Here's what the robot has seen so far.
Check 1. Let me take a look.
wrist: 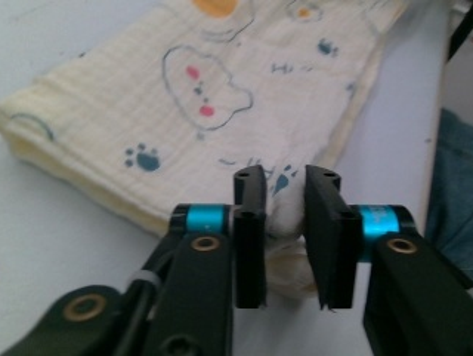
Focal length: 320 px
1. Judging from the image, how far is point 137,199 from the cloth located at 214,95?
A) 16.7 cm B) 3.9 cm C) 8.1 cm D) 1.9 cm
C) 8.1 cm
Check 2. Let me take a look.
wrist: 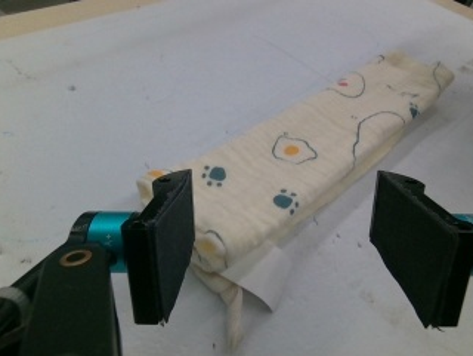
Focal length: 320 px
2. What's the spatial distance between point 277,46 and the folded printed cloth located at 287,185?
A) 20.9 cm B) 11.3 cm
A) 20.9 cm
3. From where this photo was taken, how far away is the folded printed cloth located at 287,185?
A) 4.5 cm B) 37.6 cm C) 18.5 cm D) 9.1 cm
C) 18.5 cm
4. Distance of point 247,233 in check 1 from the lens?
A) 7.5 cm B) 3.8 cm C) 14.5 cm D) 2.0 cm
A) 7.5 cm
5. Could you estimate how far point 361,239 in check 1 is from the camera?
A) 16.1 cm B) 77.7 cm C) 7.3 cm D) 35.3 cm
C) 7.3 cm
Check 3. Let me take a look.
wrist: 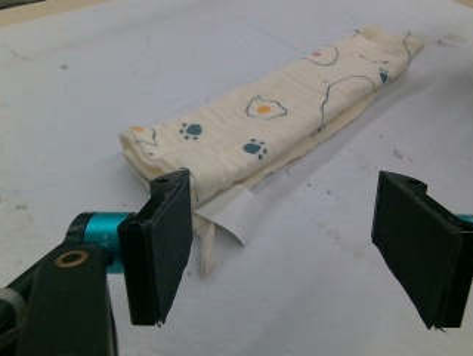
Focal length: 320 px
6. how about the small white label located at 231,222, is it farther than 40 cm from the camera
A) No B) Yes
A) No
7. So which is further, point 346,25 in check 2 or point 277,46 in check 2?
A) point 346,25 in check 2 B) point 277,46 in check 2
A) point 346,25 in check 2
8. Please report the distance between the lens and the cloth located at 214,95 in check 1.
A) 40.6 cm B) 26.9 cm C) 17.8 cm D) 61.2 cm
C) 17.8 cm
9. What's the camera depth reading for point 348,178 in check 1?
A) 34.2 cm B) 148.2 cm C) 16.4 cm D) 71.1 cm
C) 16.4 cm
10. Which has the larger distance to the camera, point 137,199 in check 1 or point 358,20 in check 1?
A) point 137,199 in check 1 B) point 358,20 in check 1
B) point 358,20 in check 1
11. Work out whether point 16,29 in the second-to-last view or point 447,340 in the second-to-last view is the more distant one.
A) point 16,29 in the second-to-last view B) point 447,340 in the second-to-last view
A) point 16,29 in the second-to-last view
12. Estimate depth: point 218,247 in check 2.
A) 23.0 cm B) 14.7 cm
B) 14.7 cm
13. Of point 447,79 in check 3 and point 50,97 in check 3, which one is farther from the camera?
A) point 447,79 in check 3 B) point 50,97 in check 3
A) point 447,79 in check 3
